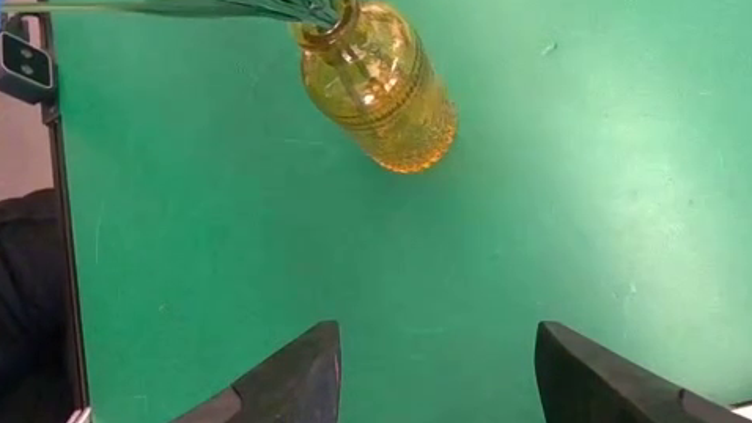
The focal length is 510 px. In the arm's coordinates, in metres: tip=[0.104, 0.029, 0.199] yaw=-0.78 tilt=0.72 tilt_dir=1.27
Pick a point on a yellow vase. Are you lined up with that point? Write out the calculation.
Yellow vase: at (373, 84)
Where the gripper would land if it went straight down: (543, 377)
Gap right in the picture ≈ -0.052 m
Gap up in the picture ≈ 0.125 m
Picture right, in the arm's axes = (cos(yaw), sin(yaw)) = (cos(-0.78), sin(-0.78)) = (0.711, -0.703)
Picture up, in the arm's axes = (-sin(yaw), cos(yaw)) = (0.703, 0.711)
Move = gap right · picture right + gap up · picture up = -0.052 · (0.711, -0.703) + 0.125 · (0.703, 0.711) = (0.051, 0.125) m
Target = tip + move = (0.104, 0.029) + (0.051, 0.125) = (0.155, 0.154) m
Length of the move = √(0.051² + 0.125²) = 0.135 m
Lined up (within 0.02 m)? 0.135 ≥ 0.02, so no
